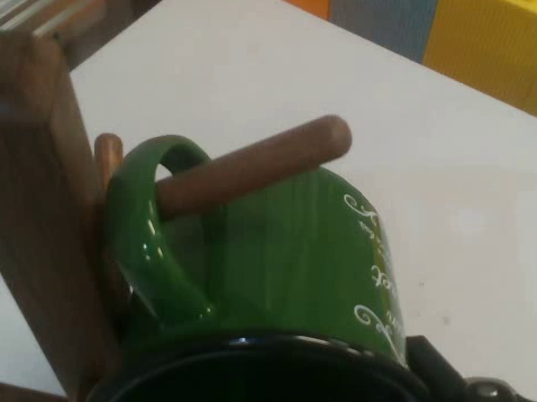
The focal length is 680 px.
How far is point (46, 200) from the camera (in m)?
0.135
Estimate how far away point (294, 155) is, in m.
0.138
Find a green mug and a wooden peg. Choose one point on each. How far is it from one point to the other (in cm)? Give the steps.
Green mug: at (276, 276), depth ≈ 15.2 cm
Wooden peg: at (252, 167), depth ≈ 14.1 cm
Gap across the image ≈ 2.4 cm
Depth gap = 15.2 − 14.1 = 1.1 cm
Distance = √(gap across the image² + depth gap²) = √(2.4² + 1.1²) = 2.6 cm
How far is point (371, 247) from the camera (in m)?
0.179
